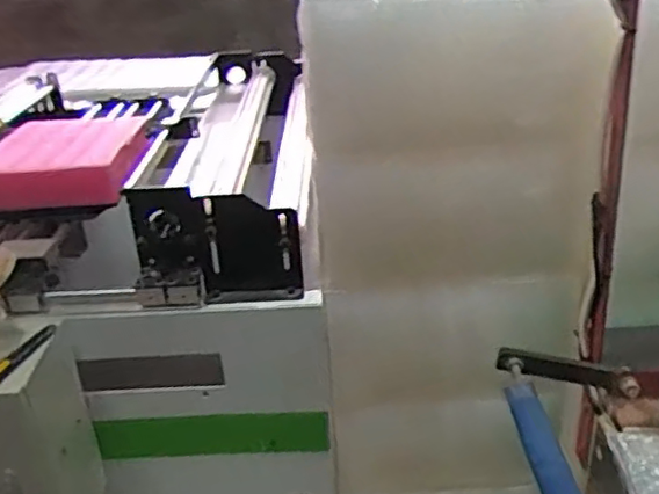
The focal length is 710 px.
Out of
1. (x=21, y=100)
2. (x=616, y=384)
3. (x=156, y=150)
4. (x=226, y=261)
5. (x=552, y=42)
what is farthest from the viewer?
(x=21, y=100)

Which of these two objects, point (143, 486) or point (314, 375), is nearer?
point (314, 375)

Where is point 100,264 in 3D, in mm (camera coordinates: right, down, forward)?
(-616, 48, 1919)

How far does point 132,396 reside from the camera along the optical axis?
1.334m

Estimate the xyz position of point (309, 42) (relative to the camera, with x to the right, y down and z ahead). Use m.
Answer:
(-0.031, -0.310, 1.073)

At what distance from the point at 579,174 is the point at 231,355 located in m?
0.688

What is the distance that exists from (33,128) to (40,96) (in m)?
0.667

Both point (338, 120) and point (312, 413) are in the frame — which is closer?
point (338, 120)

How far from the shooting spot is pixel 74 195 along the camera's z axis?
1416 millimetres

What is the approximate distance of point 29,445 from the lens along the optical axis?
115.1 cm

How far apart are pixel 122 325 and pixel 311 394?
0.371 meters

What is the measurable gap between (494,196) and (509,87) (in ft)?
0.624

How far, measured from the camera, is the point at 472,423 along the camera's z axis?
138.8cm

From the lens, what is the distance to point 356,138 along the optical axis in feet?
3.946

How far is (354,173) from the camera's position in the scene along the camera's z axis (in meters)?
1.234

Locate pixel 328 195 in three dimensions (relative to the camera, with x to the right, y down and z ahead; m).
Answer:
(-0.001, -0.092, 1.255)

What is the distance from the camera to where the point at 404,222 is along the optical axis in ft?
4.157

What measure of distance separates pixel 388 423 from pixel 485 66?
70.2 cm

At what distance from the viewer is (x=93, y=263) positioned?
1913mm

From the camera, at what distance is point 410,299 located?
4.304 feet

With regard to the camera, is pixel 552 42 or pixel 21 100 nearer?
pixel 552 42

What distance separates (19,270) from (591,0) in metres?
1.044

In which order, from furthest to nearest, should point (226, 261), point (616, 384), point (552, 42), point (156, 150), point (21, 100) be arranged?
point (21, 100), point (156, 150), point (226, 261), point (552, 42), point (616, 384)
